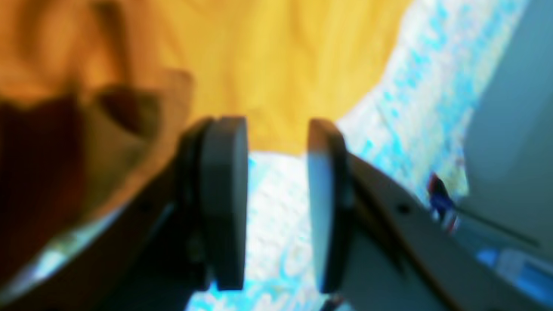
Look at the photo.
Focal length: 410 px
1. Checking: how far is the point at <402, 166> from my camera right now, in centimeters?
50.5 cm
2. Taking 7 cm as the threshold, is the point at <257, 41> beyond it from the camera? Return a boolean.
true
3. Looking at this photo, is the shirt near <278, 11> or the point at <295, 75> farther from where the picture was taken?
the point at <295, 75>
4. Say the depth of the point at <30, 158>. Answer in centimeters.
11.5 cm
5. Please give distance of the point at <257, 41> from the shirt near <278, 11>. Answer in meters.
0.016 m
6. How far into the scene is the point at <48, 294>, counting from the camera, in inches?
2.3 in
